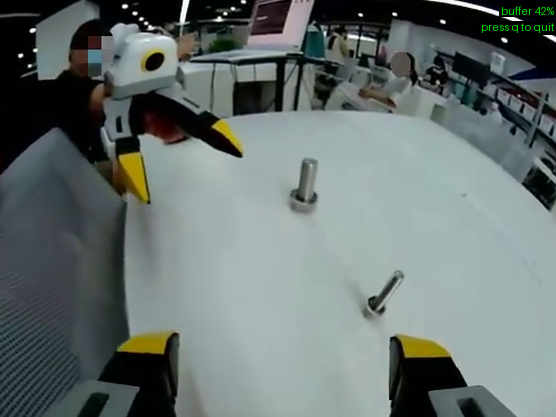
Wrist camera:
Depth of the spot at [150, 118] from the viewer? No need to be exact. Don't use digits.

twenty-five centimetres

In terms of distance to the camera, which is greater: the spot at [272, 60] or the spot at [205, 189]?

the spot at [272, 60]

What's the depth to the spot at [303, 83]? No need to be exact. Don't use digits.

two hundred seventeen centimetres

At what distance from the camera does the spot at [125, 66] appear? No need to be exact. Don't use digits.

seventeen centimetres

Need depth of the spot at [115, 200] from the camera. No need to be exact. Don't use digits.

twenty-nine centimetres

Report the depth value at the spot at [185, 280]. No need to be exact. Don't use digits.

twenty-one centimetres

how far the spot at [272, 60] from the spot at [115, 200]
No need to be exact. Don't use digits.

sixty-five centimetres

